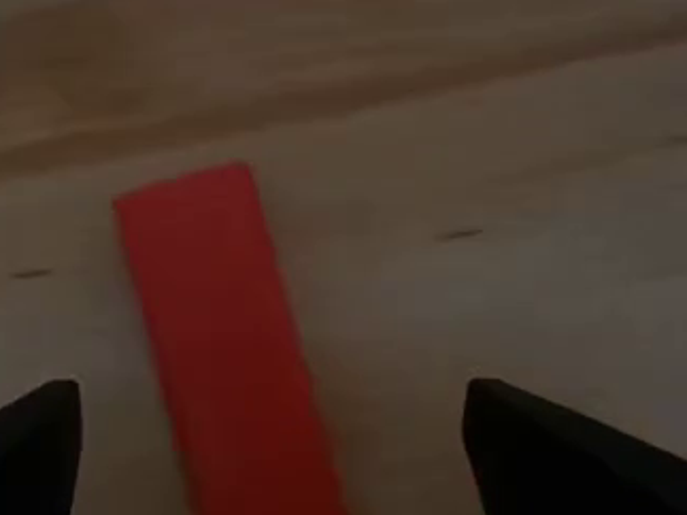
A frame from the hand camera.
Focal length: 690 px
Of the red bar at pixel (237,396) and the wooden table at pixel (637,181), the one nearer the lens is the red bar.
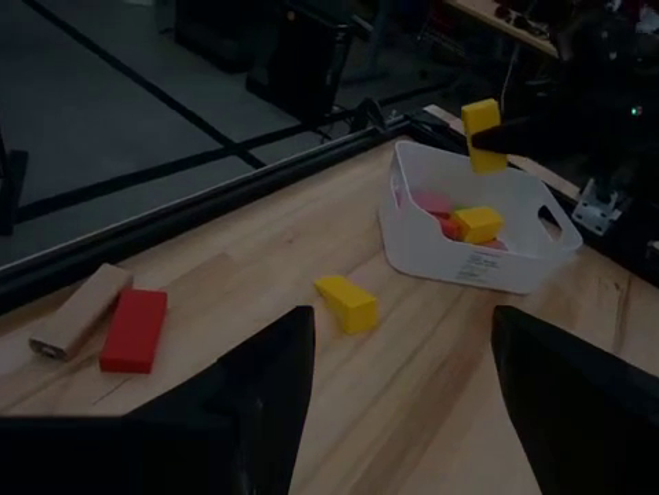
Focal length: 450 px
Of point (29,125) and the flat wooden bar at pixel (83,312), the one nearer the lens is the flat wooden bar at pixel (83,312).
